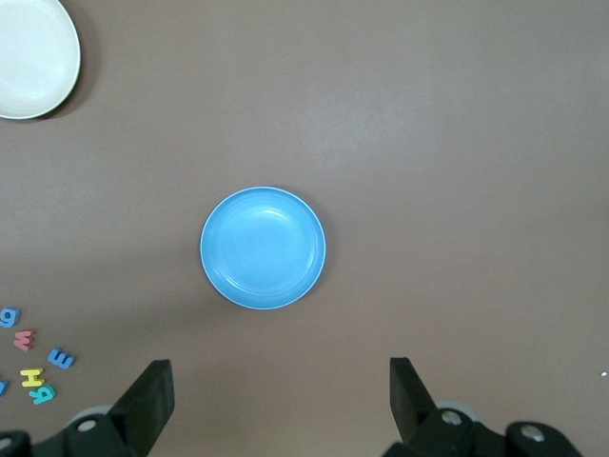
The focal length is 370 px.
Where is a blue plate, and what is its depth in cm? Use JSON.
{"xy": [263, 248], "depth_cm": 60.2}
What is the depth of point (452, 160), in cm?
59.6
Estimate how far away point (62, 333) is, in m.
0.616
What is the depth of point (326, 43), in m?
0.565
